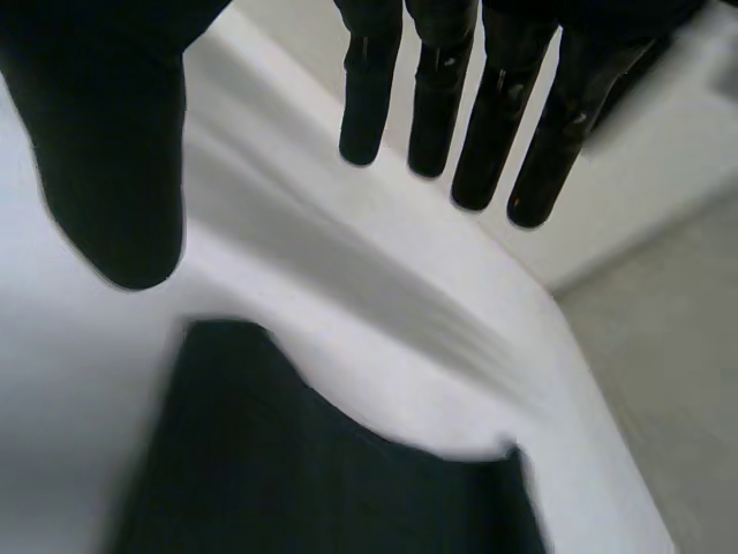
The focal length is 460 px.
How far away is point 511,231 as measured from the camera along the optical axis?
2.559 feet

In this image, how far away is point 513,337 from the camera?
567 mm

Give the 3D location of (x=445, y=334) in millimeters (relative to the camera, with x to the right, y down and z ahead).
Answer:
(76, 57, 428)

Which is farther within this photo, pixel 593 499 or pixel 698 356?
pixel 698 356

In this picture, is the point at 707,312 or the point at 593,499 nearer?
the point at 593,499

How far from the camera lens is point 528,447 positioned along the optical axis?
42.1 cm

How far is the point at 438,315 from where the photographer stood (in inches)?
17.36

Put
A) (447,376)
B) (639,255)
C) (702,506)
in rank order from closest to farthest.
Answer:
(447,376) < (702,506) < (639,255)

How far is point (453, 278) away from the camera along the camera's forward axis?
20.72 inches

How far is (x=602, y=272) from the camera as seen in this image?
0.859m

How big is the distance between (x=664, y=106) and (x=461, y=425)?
56.9cm

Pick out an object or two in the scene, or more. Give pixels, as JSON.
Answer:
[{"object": "shorts", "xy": [313, 473]}]

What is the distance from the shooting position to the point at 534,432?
1.476 feet

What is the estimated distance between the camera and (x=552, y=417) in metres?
0.510

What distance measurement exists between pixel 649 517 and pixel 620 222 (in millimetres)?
460

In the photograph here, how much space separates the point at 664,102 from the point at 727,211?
251 mm

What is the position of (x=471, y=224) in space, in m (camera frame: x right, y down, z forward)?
(0.172, -0.079, 0.738)

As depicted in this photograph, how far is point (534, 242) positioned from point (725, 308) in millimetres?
293
